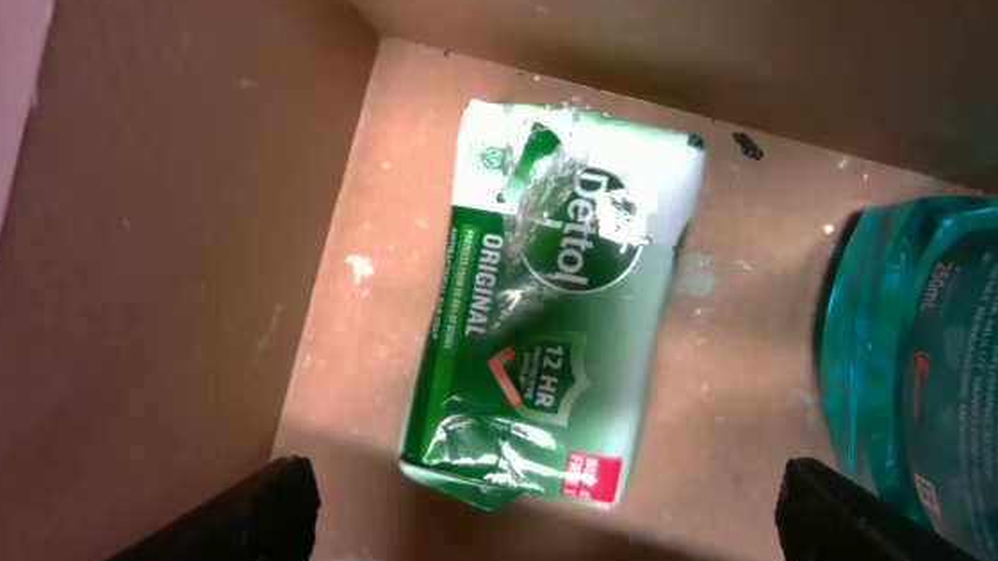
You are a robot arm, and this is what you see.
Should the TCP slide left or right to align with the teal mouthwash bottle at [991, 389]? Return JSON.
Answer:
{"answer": "right"}
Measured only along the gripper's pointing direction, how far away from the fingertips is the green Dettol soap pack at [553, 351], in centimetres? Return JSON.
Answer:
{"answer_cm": 5.4}
